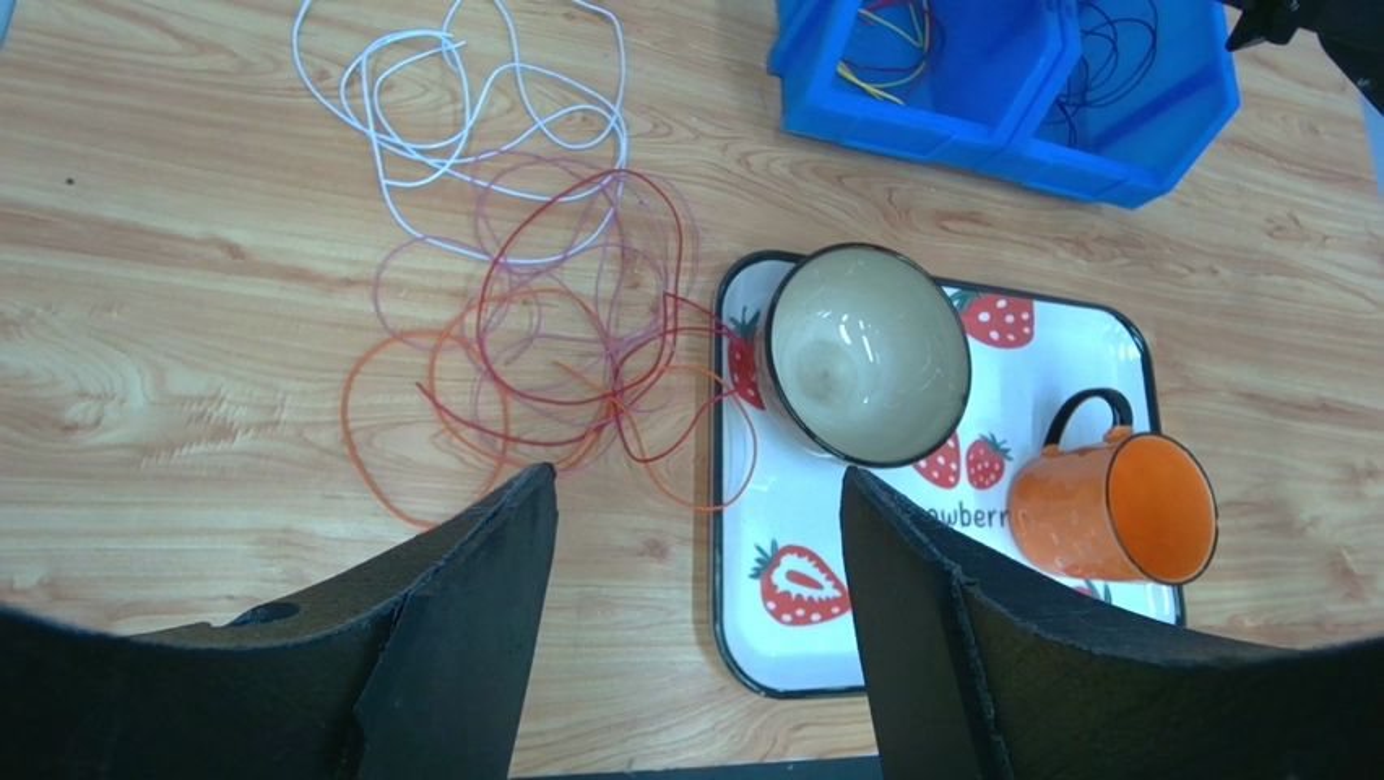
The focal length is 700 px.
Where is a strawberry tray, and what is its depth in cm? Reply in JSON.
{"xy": [1055, 348], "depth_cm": 52.0}
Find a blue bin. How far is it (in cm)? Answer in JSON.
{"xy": [1001, 57], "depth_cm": 46.4}
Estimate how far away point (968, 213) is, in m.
0.53
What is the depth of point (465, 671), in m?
0.09
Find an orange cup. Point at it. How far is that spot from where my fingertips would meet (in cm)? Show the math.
Where the fingertips would meet: pixel (697, 483), depth ~ 14.9 cm
Orange cup: pixel (1079, 527), depth ~ 41.9 cm
Ahead = object depth - fingertip depth = 41.9 - 14.9 = 27.0 cm
Right of the fingertips ~ 22.7 cm
Down from the fingertips ~ 6.0 cm
Total distance = sqrt(ahead**2 + right**2 + down**2) = sqrt(27.0**2 + 22.7**2 + 6.0**2) = 35.8 cm
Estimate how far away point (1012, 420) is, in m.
0.49
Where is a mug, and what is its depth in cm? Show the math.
Position in the image: (863, 350)
Edge pixels: (835, 456), (895, 252)
Size in pixels = sqrt((895 - 835)**2 + (456 - 252)**2) = 213 px
Actual size ~ 12.4 cm
Depth = focal length * actual size / size in pixels = 700 * 12.4 / 213 = 40.8 cm
